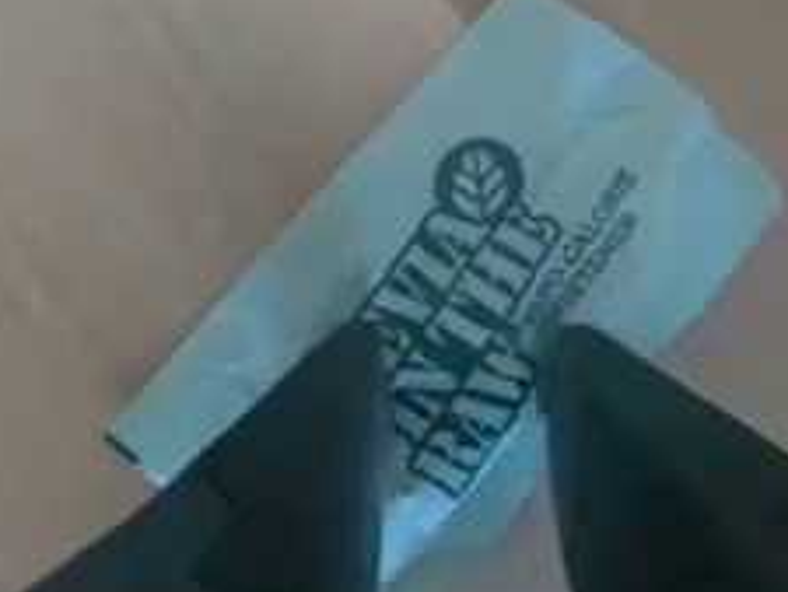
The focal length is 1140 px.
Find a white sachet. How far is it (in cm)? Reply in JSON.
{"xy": [551, 201], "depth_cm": 10.7}
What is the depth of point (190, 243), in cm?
10.7
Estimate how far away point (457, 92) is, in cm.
10.7
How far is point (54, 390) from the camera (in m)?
0.106
